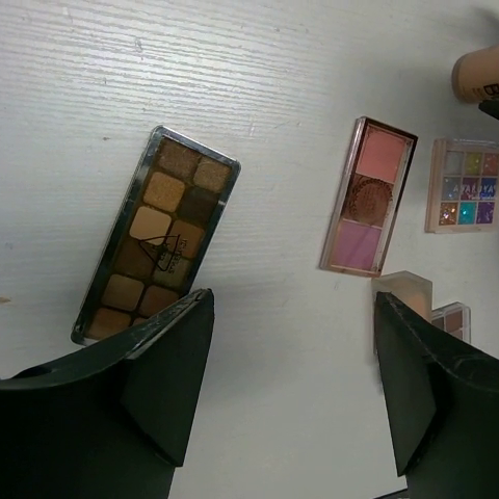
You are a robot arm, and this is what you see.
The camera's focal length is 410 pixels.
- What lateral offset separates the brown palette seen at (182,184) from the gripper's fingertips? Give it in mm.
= left 67
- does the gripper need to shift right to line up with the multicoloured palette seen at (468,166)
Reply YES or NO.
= YES
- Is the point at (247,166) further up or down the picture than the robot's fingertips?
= up
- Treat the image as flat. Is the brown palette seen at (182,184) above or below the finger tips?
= above
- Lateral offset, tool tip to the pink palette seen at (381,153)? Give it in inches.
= right 2.1
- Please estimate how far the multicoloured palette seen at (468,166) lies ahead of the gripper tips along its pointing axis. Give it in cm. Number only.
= 17.0
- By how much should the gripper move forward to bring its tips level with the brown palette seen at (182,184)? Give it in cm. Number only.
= 9.6
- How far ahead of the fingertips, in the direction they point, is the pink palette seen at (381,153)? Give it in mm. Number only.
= 148
